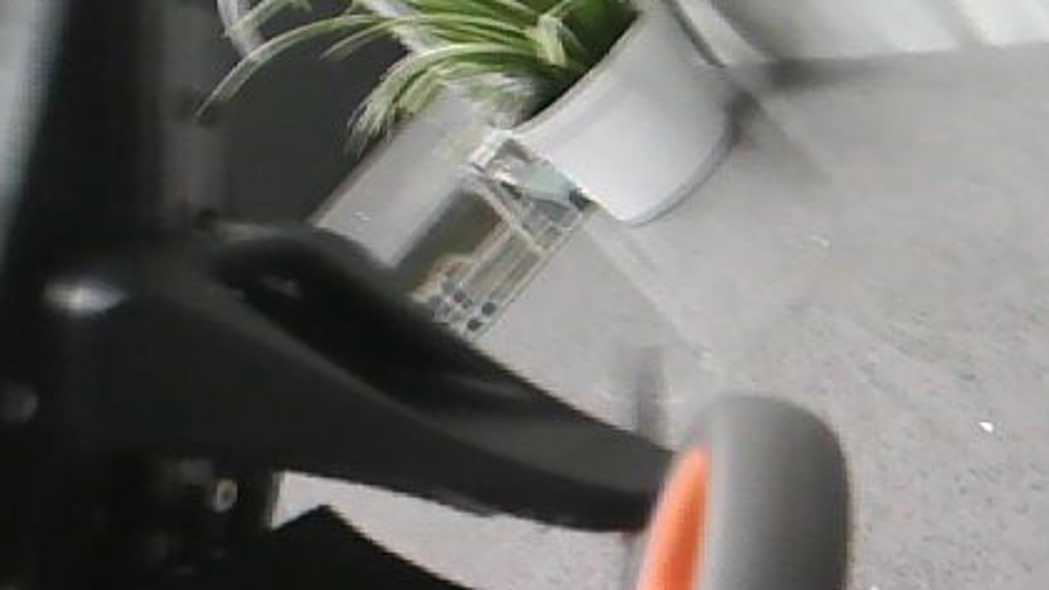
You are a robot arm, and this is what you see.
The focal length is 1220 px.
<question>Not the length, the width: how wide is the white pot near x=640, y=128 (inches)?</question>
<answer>It measures about 6.0 inches.</answer>
